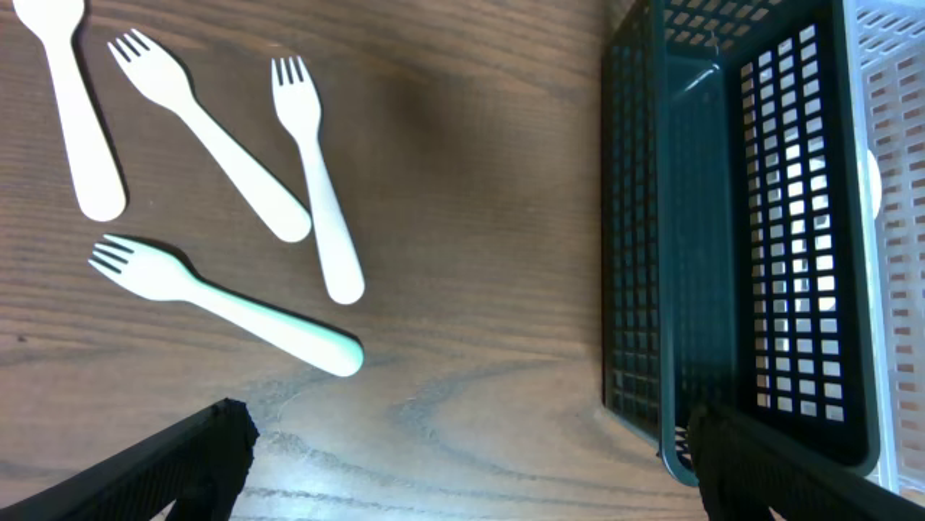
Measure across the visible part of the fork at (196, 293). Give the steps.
Real size ≈ 15.8 cm
Endpoints: (94, 248), (359, 365)
Apparent size = sqrt((359 - 94)^2 + (365 - 248)^2) = 290 px
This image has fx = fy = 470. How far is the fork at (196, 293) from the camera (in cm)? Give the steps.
Depth = focal length * real size / apparent size = 470 * 15.8 / 290 = 25.6 cm
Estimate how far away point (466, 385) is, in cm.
28.8
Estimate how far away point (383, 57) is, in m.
0.306
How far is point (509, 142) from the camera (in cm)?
31.6
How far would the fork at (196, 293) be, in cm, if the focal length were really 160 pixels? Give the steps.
Depth = focal length * real size / apparent size = 160 * 15.8 / 290 = 8.7 cm
